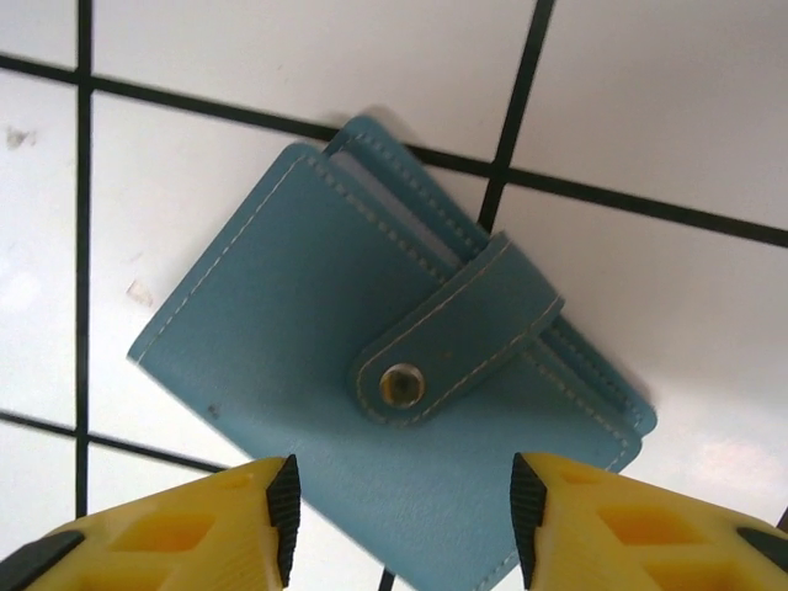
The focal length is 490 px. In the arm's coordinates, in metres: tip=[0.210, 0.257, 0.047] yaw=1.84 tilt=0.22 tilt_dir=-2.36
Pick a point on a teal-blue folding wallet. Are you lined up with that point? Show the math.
Teal-blue folding wallet: pixel (353, 331)
Going straight down, the gripper lands at: (412, 431)
Error right in the image ≈ -0.013 m
Error up in the image ≈ 0.022 m
Image right, in the arm's axes = (cos(yaw), sin(yaw)) = (cos(1.84), sin(1.84)) = (-0.266, 0.964)
Image up, in the arm's axes = (-sin(yaw), cos(yaw)) = (-0.964, -0.266)
Move = error right × image right + error up × image up = -0.013 × (-0.266, 0.964) + 0.022 × (-0.964, -0.266) = (-0.018, -0.018) m
Goal = tip + move = (0.210, 0.257) + (-0.018, -0.018) = (0.192, 0.239) m
Distance to move = √((-0.018)² + (-0.018)²) = 0.025 m
Lined up (within 0.02 m)? 0.025 ≥ 0.02, so no
